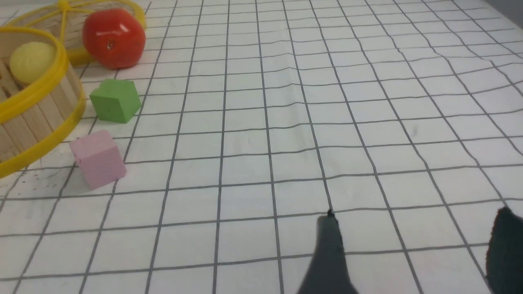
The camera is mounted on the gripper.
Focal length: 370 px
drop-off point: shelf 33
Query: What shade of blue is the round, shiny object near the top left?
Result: It isn't blue; the round, shiny object is red.
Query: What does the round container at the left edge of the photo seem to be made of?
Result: Wood or bamboo
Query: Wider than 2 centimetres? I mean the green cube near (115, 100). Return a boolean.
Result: True
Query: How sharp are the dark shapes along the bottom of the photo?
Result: Blurry and out of focus
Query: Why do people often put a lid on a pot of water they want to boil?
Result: A lid traps heat, so the water boils sooner.
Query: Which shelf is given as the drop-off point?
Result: Shelf 33
